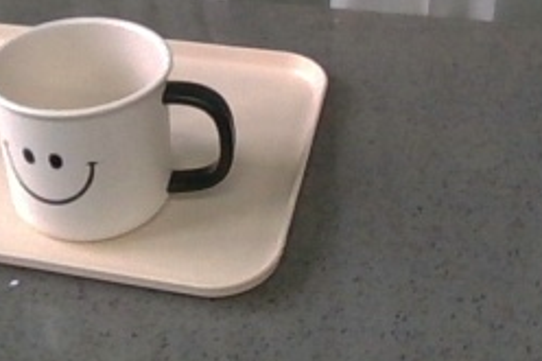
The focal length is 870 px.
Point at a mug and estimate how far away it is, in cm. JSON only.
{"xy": [73, 160], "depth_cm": 41.0}
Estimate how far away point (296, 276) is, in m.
0.433
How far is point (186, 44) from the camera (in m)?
0.606
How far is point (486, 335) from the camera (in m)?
0.400
